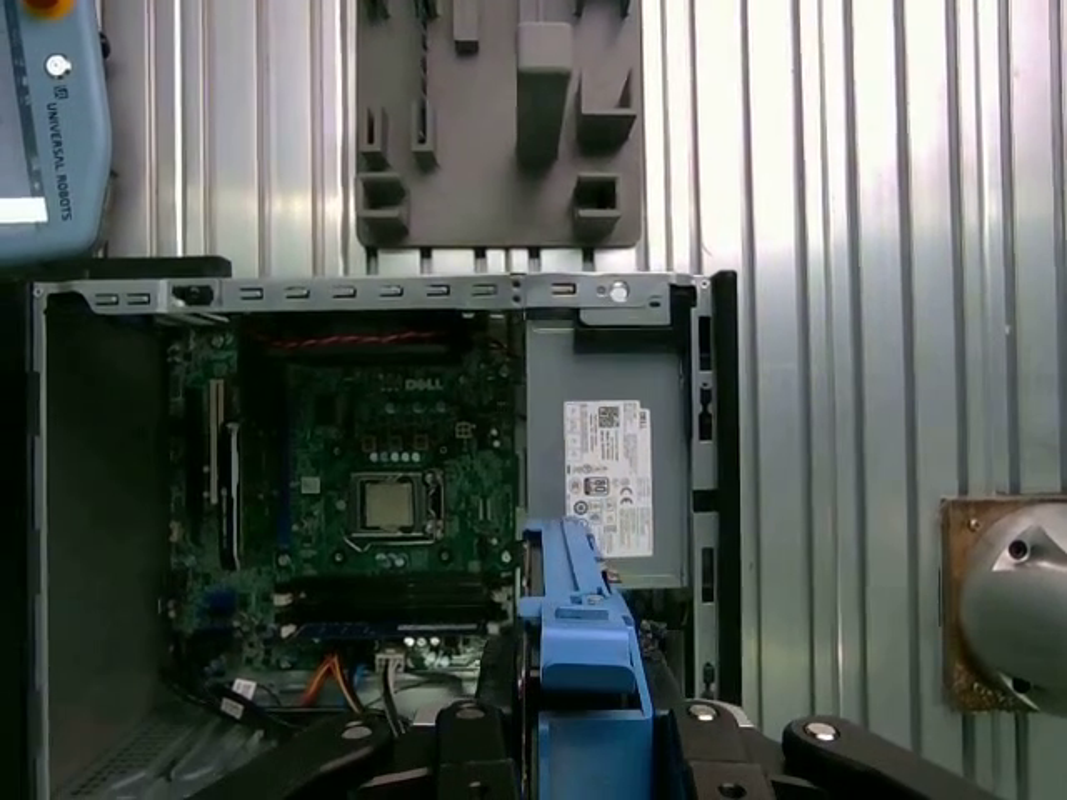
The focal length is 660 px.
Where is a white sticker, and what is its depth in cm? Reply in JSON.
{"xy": [609, 475], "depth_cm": 32.7}
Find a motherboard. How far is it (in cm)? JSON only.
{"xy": [382, 484], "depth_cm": 46.0}
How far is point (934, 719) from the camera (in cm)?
49.0
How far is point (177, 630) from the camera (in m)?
0.457
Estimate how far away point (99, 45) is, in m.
0.447
